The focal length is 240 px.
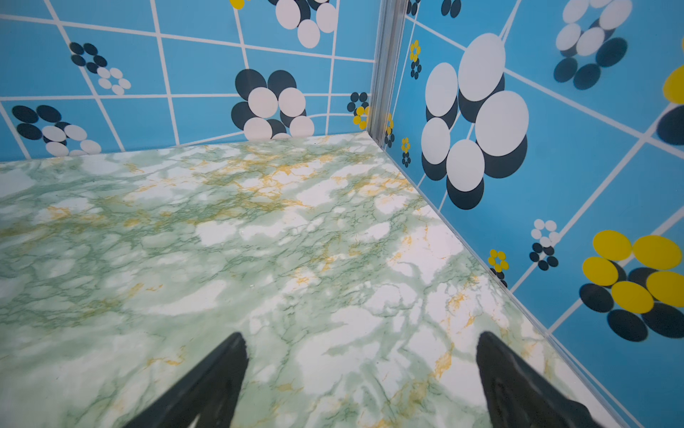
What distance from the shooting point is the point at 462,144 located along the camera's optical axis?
0.388m

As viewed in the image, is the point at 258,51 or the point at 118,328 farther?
the point at 258,51

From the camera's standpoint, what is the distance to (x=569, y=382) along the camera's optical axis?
0.728ft

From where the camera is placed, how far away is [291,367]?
205 mm

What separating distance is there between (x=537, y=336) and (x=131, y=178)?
55.6cm

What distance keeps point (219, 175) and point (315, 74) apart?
0.888ft

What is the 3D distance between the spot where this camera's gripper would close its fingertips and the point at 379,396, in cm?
14.1

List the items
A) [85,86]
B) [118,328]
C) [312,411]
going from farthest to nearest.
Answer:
[85,86] > [118,328] > [312,411]

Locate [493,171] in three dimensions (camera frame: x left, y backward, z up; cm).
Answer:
(-19.4, -34.3, 4.8)

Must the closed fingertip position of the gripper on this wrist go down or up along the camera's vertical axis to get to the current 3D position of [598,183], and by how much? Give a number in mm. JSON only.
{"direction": "up", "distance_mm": 73}

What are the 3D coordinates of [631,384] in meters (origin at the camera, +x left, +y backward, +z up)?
(-0.274, -0.238, -0.167)

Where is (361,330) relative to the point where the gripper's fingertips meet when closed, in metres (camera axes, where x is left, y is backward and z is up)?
(-0.006, -0.140, -0.063)

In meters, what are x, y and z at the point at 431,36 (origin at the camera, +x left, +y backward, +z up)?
(-0.127, -0.409, 0.272)

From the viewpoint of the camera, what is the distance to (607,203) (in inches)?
9.24

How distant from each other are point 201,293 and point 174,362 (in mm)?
59

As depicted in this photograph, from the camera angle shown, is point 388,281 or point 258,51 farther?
point 258,51

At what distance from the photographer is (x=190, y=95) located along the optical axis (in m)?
0.426

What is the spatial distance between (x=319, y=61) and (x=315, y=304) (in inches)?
17.19

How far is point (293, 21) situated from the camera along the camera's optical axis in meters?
0.427

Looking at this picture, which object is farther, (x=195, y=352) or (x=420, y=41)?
(x=420, y=41)

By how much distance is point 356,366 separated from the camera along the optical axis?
21.1 cm

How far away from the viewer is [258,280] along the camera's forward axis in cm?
26.0

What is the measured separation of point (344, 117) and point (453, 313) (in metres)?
0.455

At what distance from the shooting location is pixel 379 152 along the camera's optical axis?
50.1cm

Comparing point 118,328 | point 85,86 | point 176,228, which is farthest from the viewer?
point 85,86

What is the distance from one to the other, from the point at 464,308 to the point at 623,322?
0.148 metres

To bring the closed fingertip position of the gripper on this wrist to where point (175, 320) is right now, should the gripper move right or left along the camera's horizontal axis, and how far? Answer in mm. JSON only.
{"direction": "left", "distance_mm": 167}
